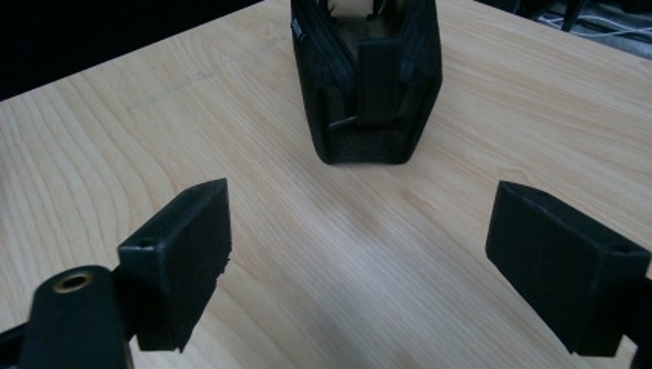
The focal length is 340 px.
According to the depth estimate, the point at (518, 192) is 0.085 metres from the camera.
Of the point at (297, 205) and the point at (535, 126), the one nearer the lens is the point at (297, 205).
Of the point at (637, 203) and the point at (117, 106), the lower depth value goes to the point at (637, 203).
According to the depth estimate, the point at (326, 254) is 0.169 metres from the camera.
